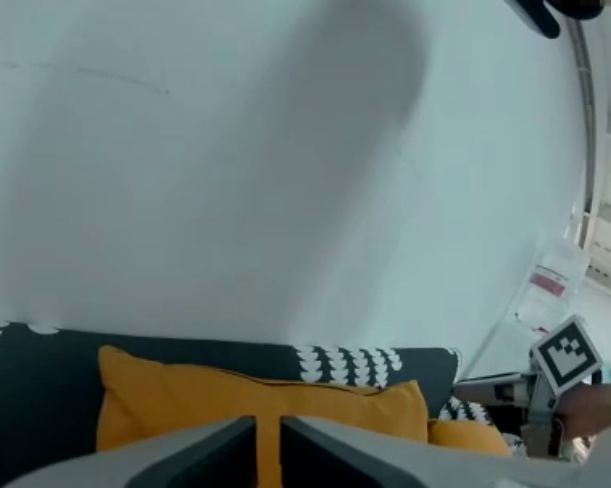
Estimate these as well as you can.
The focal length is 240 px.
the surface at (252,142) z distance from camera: 11.6 inches.
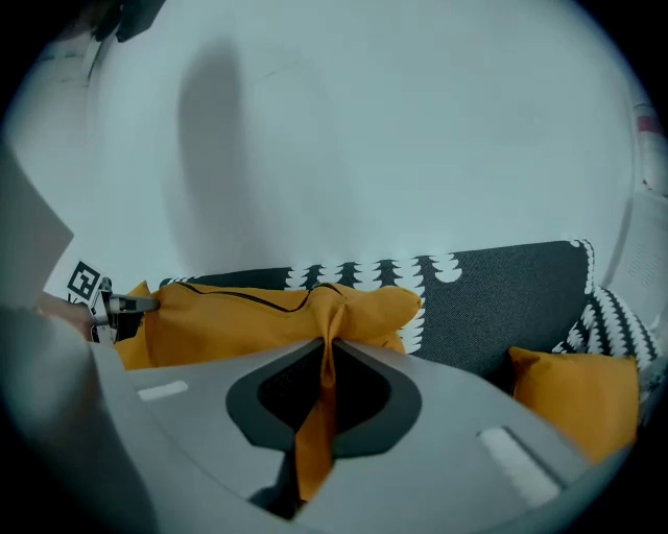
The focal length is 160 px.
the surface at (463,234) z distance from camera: 9.3 inches.
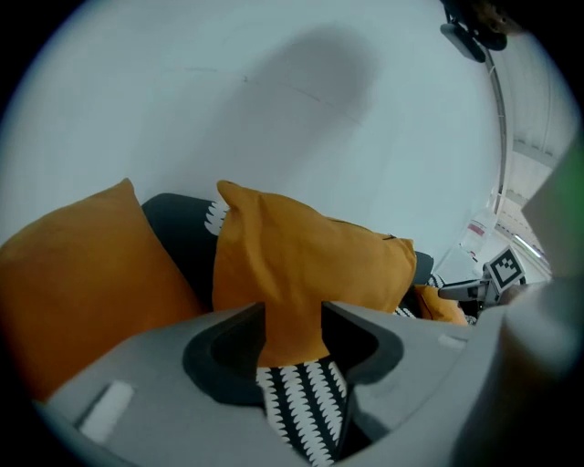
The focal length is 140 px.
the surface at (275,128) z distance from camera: 9.2 inches.
